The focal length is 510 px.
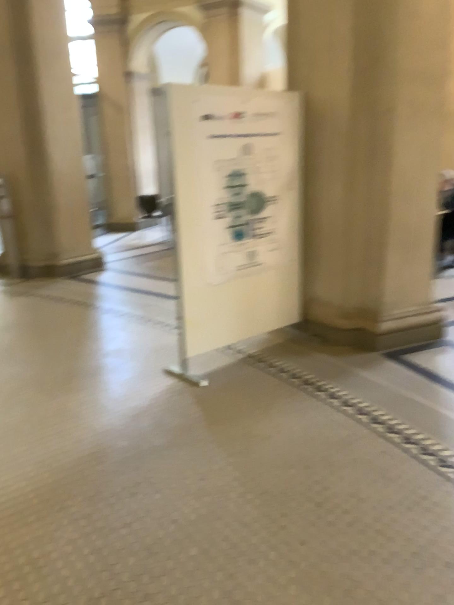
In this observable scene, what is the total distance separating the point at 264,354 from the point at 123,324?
4.98 feet

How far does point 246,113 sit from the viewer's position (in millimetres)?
3492

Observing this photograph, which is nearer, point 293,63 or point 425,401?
point 425,401

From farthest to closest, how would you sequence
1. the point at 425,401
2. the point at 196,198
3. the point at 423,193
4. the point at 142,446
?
the point at 423,193 → the point at 196,198 → the point at 425,401 → the point at 142,446

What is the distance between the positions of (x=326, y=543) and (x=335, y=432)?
0.86 meters

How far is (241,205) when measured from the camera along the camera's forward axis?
11.9 feet

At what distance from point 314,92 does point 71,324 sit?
9.73 ft

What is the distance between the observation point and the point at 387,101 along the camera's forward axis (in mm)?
3596

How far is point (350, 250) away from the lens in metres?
3.99

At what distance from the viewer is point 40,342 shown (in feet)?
14.3

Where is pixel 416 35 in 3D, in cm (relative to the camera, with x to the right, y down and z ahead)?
(129, -181, 346)

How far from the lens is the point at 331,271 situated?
4.10m

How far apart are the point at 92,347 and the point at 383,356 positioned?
2.33 metres

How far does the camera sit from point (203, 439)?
2783 millimetres

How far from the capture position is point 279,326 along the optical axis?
416 centimetres

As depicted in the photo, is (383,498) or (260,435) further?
(260,435)

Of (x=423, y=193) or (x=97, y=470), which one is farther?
(x=423, y=193)

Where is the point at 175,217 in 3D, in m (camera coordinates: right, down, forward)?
(-0.36, -0.57, 3.44)

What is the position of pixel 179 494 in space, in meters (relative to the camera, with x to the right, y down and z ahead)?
(-0.22, 0.90, 2.35)

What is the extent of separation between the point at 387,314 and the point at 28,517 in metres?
2.88

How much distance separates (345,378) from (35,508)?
2.12 m

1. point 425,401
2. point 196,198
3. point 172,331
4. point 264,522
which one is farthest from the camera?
point 172,331

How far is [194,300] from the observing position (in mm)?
3484
